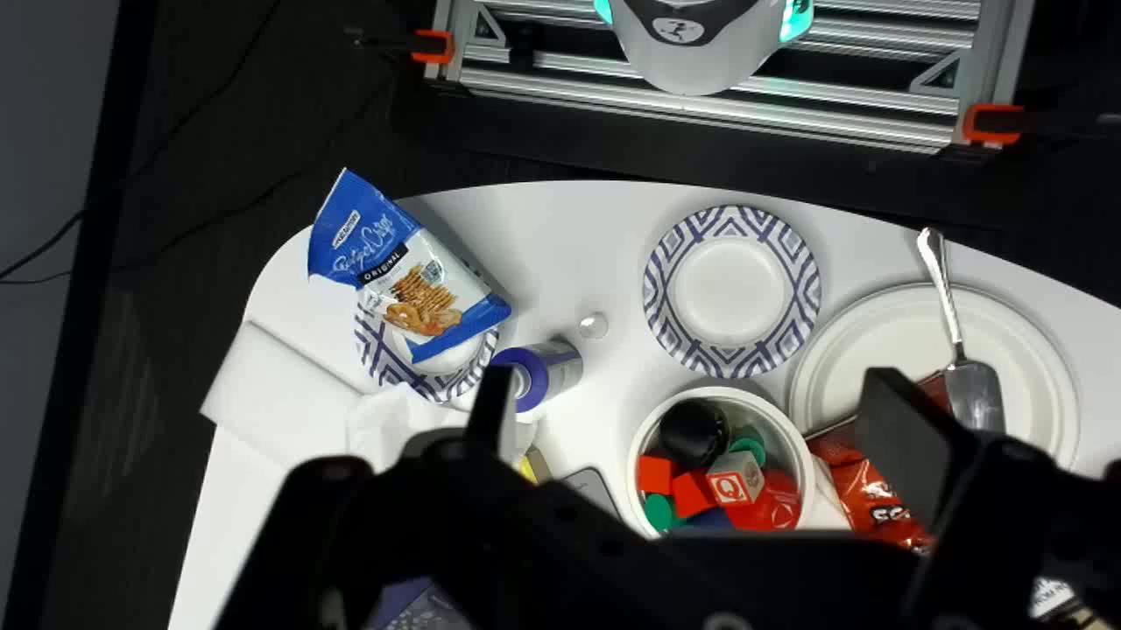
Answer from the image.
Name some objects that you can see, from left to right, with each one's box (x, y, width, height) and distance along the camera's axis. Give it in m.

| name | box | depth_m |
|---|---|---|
| blue pretzel chips bag | [307, 169, 204, 194] | 0.592 |
| white paper napkin | [346, 384, 191, 88] | 0.667 |
| patterned paper plate | [355, 304, 144, 99] | 0.649 |
| white bowl | [626, 387, 191, 151] | 0.537 |
| wooden toy block | [638, 456, 37, 39] | 0.542 |
| patterned paper plate | [643, 206, 178, 172] | 0.585 |
| wooden toy block | [644, 494, 41, 38] | 0.540 |
| black ball | [659, 399, 71, 72] | 0.520 |
| wooden toy block | [672, 471, 45, 48] | 0.519 |
| wooden toy block | [686, 508, 48, 21] | 0.538 |
| wooden toy block | [706, 451, 59, 56] | 0.492 |
| red snack bag | [724, 468, 76, 64] | 0.509 |
| large white plate | [788, 284, 290, 183] | 0.553 |
| red snack bag | [807, 374, 143, 178] | 0.515 |
| metal cake server | [917, 228, 88, 205] | 0.537 |

